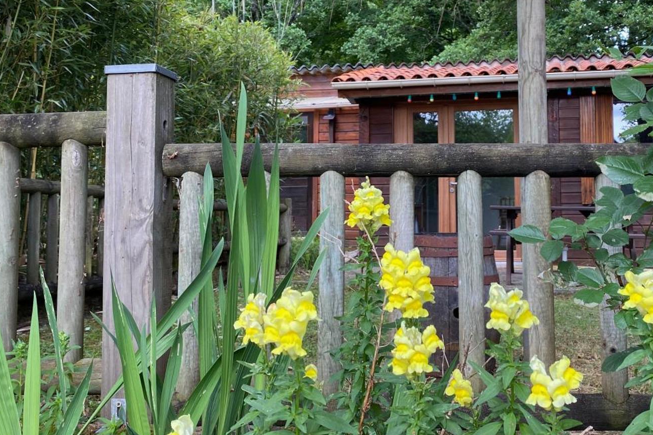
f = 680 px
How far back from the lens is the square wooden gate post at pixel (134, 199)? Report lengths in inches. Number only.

75.5

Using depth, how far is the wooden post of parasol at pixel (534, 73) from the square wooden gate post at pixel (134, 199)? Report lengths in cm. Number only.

153.5

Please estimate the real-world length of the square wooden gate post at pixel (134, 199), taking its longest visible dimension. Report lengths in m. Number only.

0.994

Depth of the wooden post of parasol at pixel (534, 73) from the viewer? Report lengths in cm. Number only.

267.2

